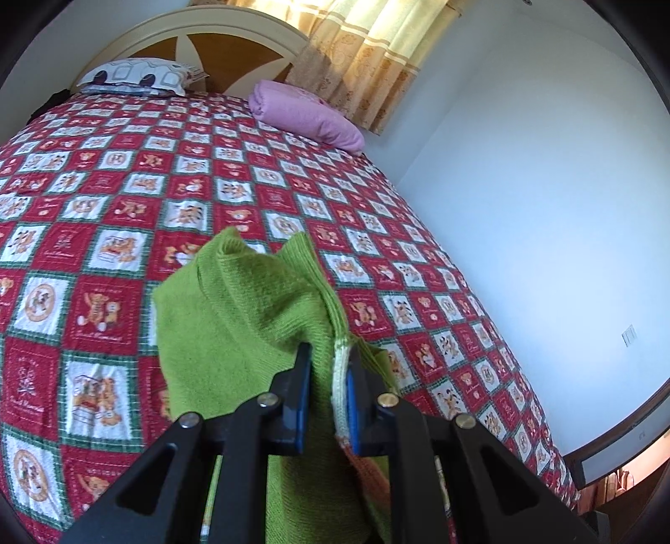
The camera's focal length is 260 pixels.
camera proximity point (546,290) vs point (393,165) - point (546,290)
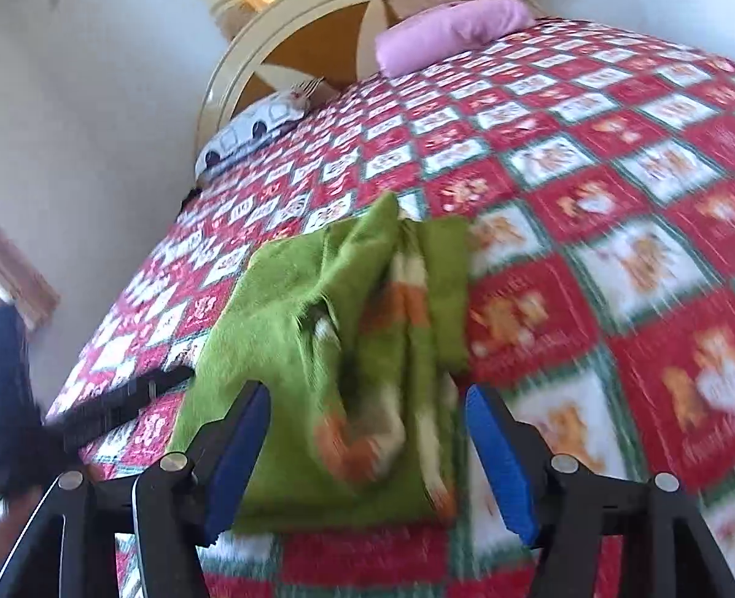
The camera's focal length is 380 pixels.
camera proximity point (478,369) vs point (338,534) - point (338,534)
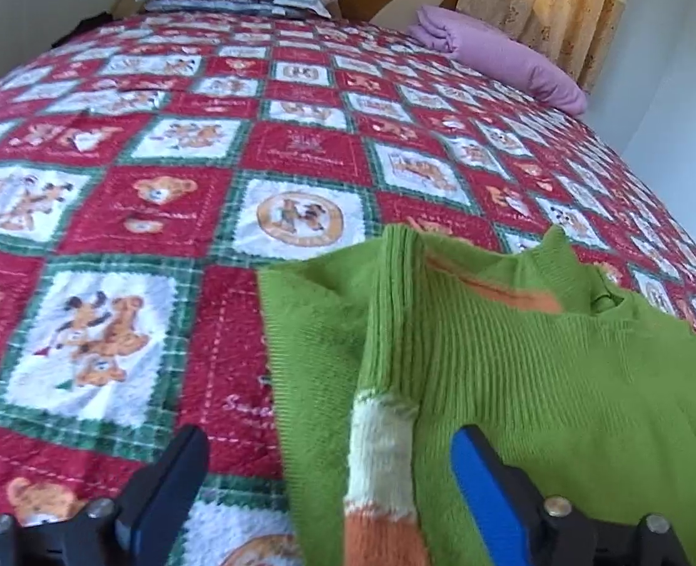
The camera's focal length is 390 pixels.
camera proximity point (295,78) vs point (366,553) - point (366,553)
